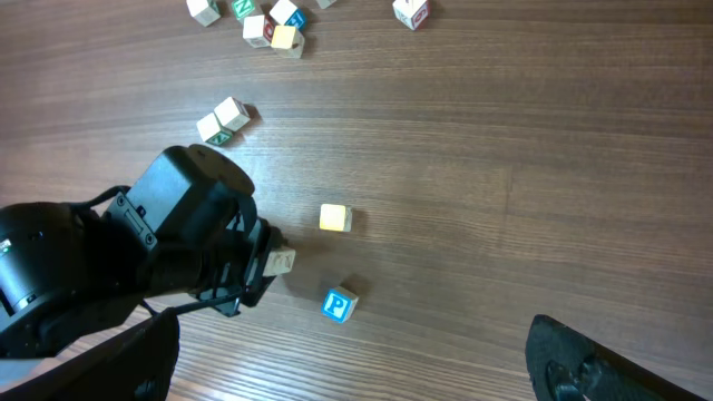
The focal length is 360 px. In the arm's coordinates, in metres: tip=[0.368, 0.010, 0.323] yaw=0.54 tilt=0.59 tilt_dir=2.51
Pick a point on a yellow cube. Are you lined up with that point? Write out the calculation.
Yellow cube: pixel (335, 215)
Going straight down, the gripper lands at: (427, 261)
Error right in the image ≈ -0.103 m
Error up in the image ≈ 0.052 m
Image right, in the arm's axes = (cos(yaw), sin(yaw)) = (cos(0.54), sin(0.54)) = (0.858, 0.514)
Image up, in the arm's axes = (-sin(yaw), cos(yaw)) = (-0.514, 0.858)
Move = error right × image right + error up × image up = -0.103 × (0.858, 0.514) + 0.052 × (-0.514, 0.858) = (-0.115, -0.008) m
Target = tip + move = (0.368, 0.010) + (-0.115, -0.008) = (0.253, 0.002) m
Distance to move = √((-0.115)² + (-0.008)²) = 0.115 m
Lined up (within 0.02 m)? 0.115 ≥ 0.02, so no
